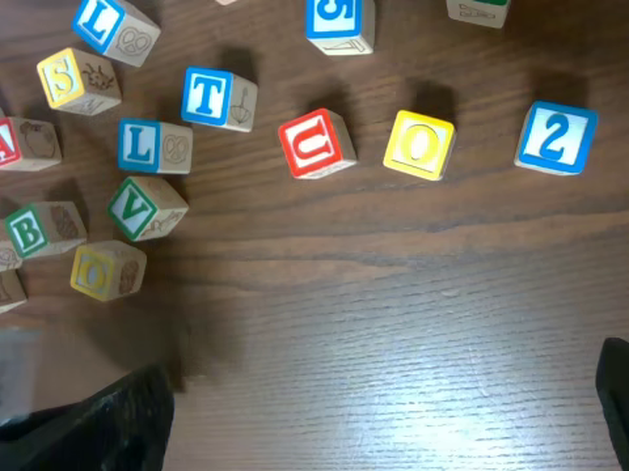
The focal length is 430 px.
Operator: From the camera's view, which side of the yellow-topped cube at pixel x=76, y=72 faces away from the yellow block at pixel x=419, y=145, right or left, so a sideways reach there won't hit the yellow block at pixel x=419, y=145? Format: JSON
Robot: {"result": "left"}
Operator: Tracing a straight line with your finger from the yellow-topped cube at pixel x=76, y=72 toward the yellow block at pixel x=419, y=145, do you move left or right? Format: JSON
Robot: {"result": "right"}
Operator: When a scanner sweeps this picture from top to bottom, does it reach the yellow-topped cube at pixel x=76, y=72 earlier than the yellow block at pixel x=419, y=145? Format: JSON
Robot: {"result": "yes"}
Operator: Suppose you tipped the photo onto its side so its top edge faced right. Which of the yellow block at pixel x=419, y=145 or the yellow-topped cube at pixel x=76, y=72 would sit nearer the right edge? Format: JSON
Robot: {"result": "the yellow-topped cube"}
